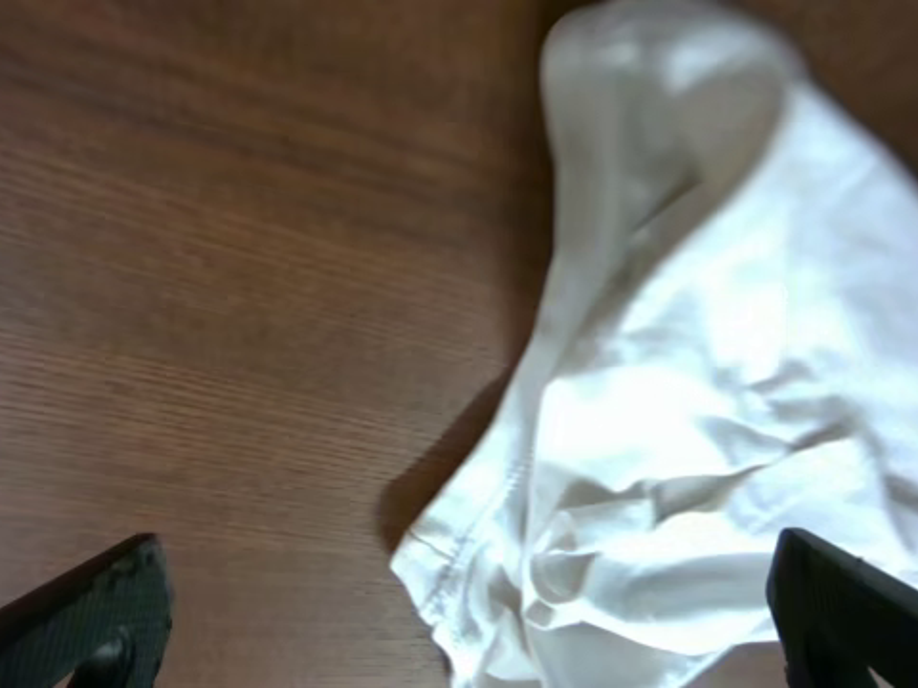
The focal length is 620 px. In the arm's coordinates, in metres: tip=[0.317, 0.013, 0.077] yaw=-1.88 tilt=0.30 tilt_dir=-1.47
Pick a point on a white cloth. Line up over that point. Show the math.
White cloth: at (802, 364)
Spot straight below the gripper: (386, 361)
Error right in the picture ≈ 0.136 m
Error up in the picture ≈ -0.009 m
Picture right, in the arm's axes = (cos(yaw), sin(yaw)) = (cos(-1.88), sin(-1.88)) = (-0.304, -0.953)
Picture up, in the arm's axes = (-sin(yaw), cos(yaw)) = (0.953, -0.304)
Move = error right * picture right + error up * picture up = 0.136 * (-0.304, -0.953) + (-0.009) * (0.953, -0.304) = (-0.050, -0.127) m
Goal = tip + move = (0.317, 0.013) + (-0.050, -0.127) = (0.267, -0.114) m
Distance to move = sqrt((-0.050)^2 + (-0.127)^2) = 0.136 m
Lined up before the move (within 0.02 m)? 0.136 >= 0.02, so no
